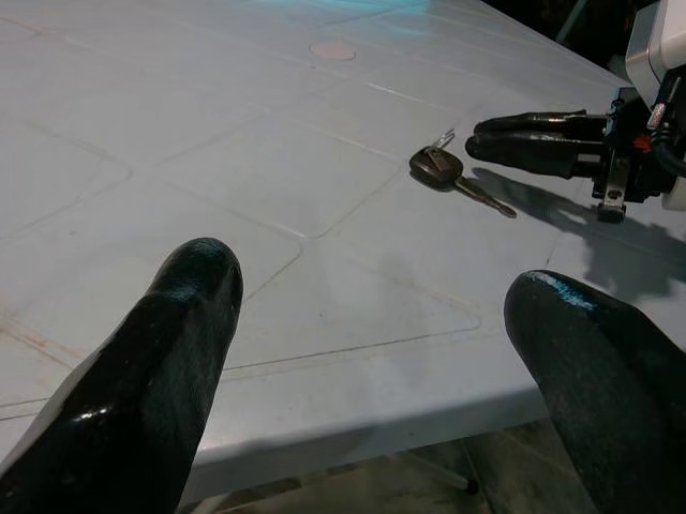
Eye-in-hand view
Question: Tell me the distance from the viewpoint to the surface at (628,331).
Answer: 0.07 m.

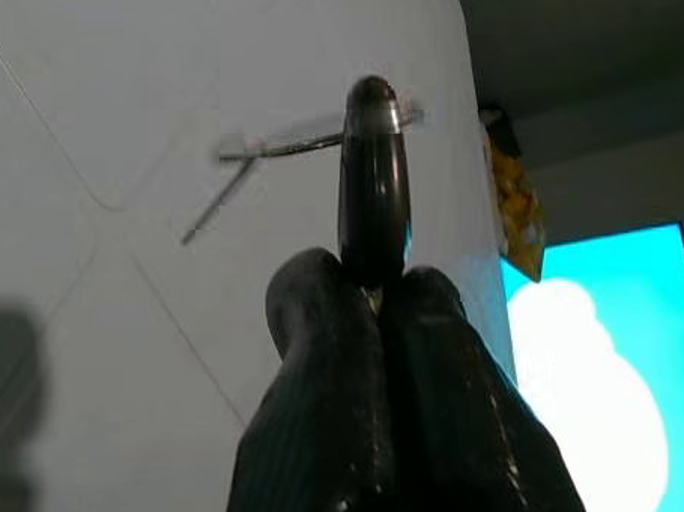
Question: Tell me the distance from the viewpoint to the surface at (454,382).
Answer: 0.07 m.

